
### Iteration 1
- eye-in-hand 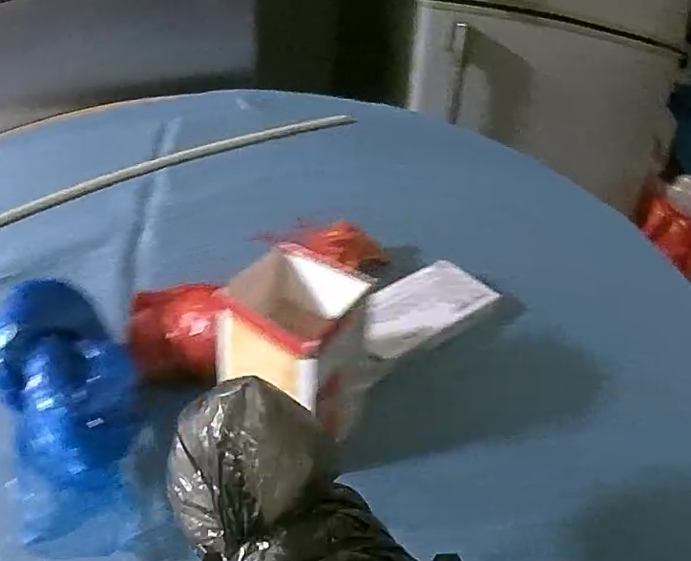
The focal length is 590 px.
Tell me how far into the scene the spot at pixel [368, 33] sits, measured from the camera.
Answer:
109.7 cm
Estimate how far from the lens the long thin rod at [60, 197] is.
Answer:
45.5 cm

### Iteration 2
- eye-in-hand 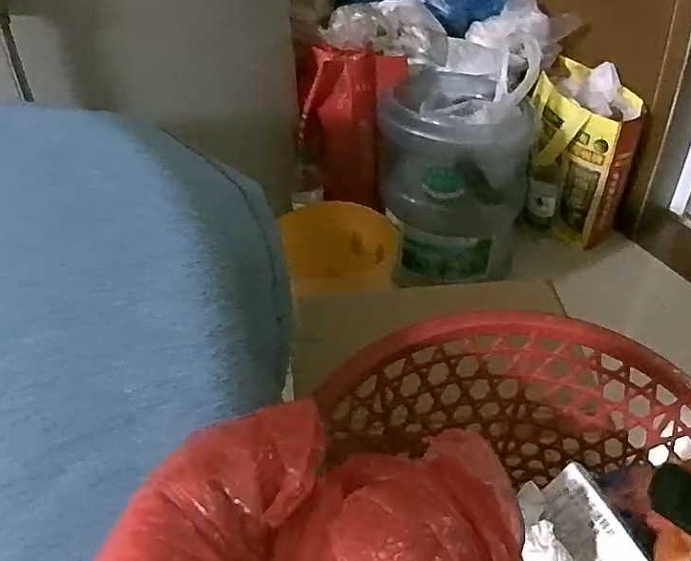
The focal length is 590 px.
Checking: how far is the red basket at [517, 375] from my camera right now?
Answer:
29.9 cm
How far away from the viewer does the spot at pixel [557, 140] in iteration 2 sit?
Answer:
105.5 cm
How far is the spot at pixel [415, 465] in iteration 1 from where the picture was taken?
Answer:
25.2 cm
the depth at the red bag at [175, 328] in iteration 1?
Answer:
26.4 cm
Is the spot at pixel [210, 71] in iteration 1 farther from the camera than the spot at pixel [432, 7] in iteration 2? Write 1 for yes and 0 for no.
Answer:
0
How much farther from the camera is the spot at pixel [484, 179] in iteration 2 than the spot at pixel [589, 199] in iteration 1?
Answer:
39.6 cm
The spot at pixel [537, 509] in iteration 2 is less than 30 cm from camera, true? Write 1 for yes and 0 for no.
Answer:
1
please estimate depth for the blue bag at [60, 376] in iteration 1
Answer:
21.7 cm
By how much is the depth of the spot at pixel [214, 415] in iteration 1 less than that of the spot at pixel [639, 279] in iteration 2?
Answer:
102.3 cm
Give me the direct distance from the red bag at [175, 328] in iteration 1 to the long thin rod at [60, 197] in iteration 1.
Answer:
26.8 cm
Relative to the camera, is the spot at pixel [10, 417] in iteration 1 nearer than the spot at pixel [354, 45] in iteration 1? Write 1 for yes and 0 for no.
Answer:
1
